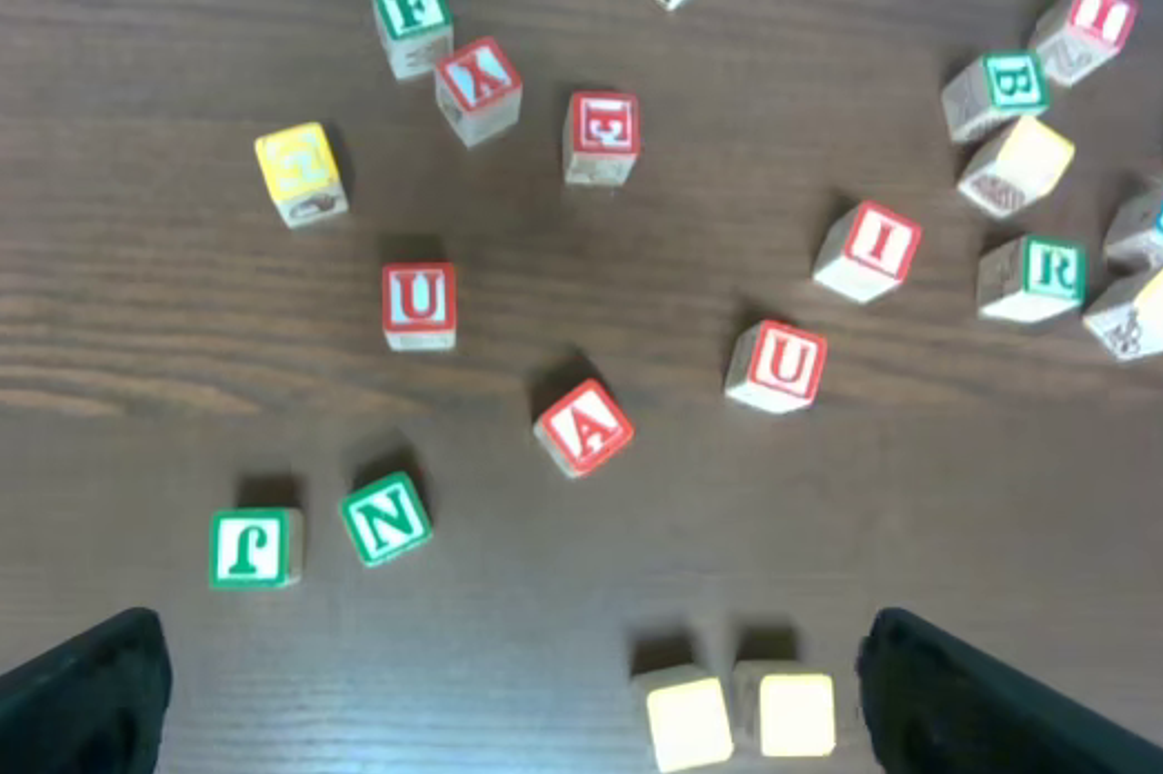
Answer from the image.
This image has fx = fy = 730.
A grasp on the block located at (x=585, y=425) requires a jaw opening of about 0.03 metres.
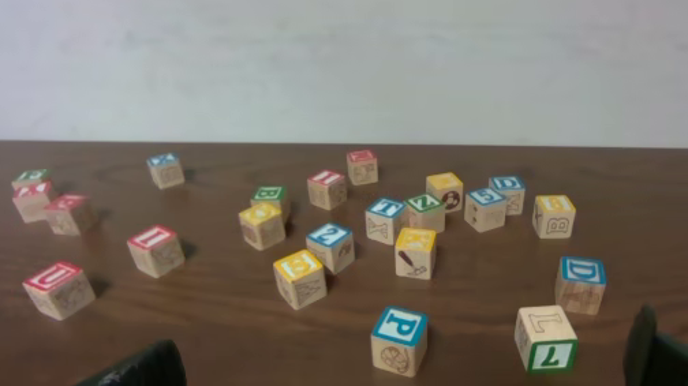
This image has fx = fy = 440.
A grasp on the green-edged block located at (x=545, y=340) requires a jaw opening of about 0.04 metres.
